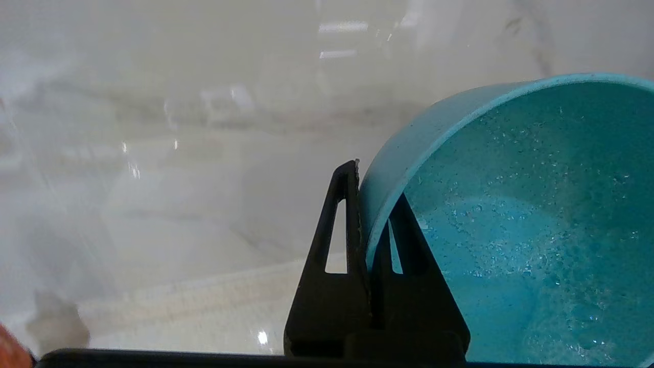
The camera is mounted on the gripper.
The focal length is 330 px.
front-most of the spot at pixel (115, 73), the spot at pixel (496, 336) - the spot at pixel (496, 336)
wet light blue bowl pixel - (516, 219)
